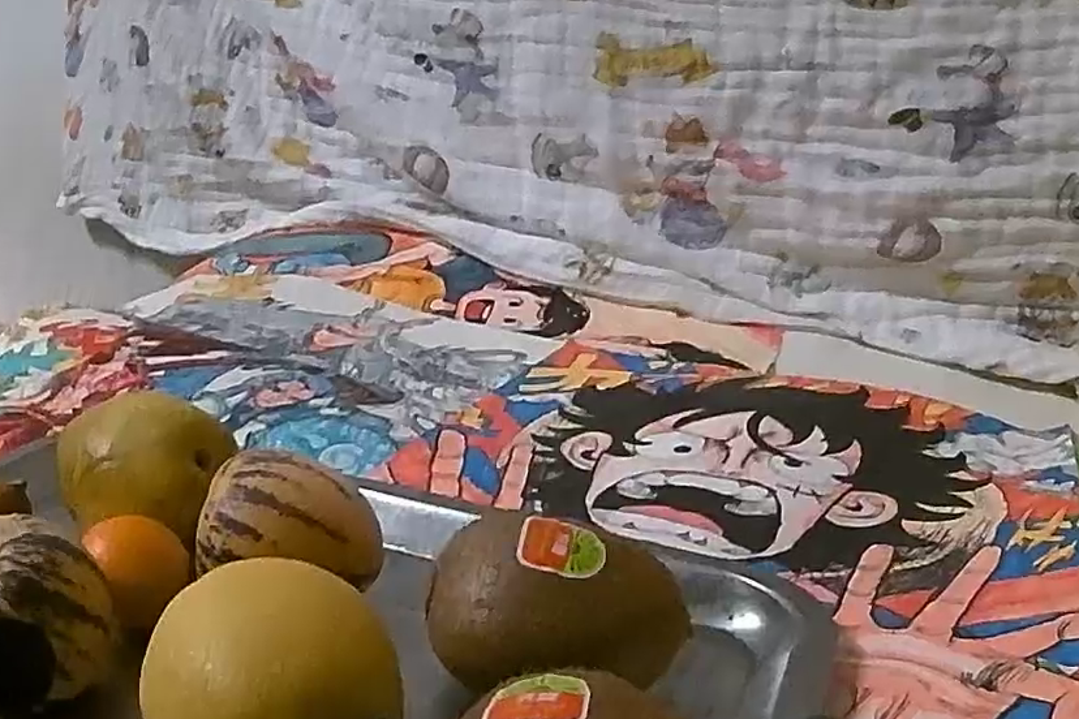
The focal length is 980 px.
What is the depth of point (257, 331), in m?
0.50
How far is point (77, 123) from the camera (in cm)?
74.8
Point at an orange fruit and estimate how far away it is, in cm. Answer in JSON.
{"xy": [140, 552], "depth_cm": 24.5}
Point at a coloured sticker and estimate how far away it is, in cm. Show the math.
Pixel: (545, 700)
Edges: (488, 703), (590, 700)
Size in pixels = √((590 - 488)² + (703 - 700)²) = 102 px
True size ≈ 1.8 cm
Distance = focal length × true size / size in pixels = 980 × 1.8 / 102 = 17.3 cm
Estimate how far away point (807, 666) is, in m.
0.24
